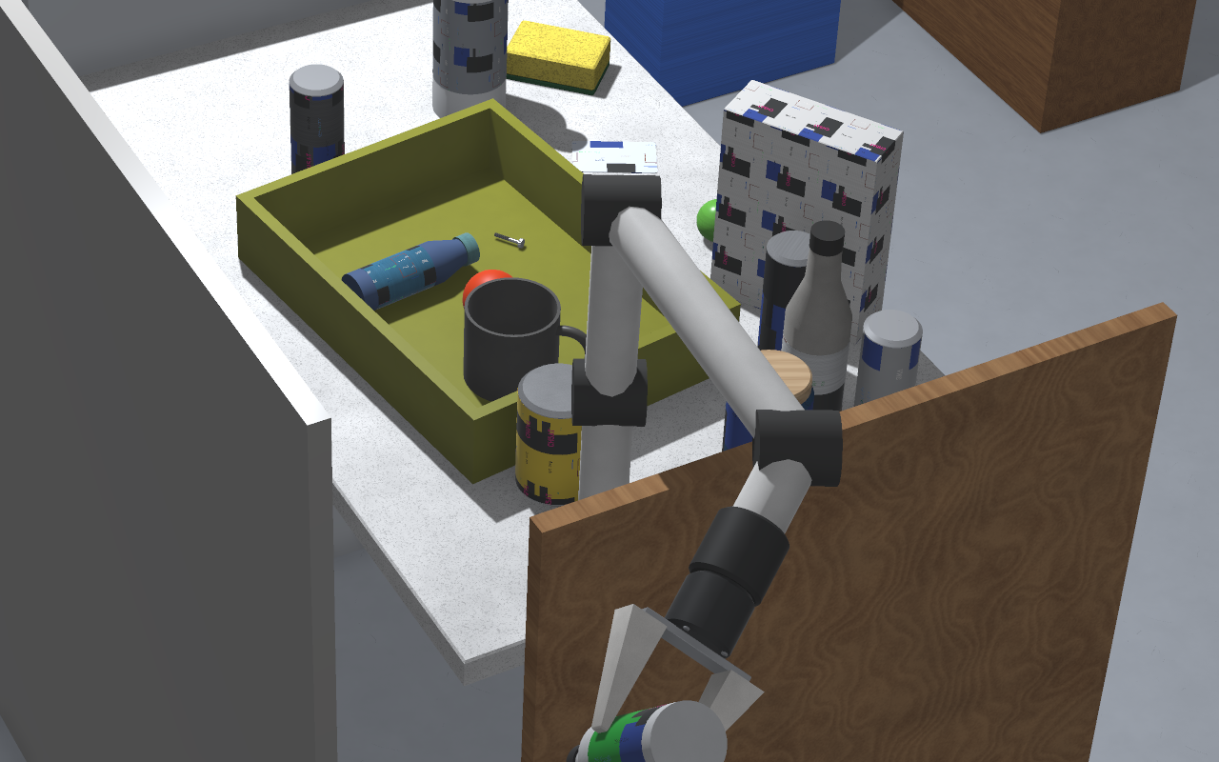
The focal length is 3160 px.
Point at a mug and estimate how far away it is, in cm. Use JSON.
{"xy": [510, 334], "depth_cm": 296.5}
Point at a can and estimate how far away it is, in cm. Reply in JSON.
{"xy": [548, 437], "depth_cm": 275.2}
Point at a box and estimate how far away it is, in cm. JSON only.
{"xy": [801, 186], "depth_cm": 292.7}
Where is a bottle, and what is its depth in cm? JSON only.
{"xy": [822, 317], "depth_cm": 278.4}
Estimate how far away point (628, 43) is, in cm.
470.3
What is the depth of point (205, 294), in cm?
251.4
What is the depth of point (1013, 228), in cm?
450.8
